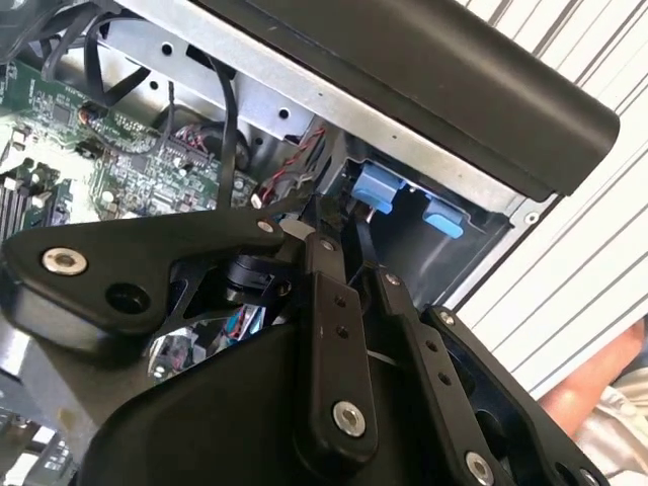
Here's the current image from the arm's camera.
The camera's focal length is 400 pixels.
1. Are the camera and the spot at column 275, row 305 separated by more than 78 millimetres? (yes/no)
Yes.
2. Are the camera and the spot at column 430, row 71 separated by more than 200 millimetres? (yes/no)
No.
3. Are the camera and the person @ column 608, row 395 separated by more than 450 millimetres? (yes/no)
Yes.
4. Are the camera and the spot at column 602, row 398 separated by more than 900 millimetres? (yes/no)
No.
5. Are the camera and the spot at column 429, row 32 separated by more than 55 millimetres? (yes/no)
Yes.
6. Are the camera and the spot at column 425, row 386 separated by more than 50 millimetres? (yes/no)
Yes.
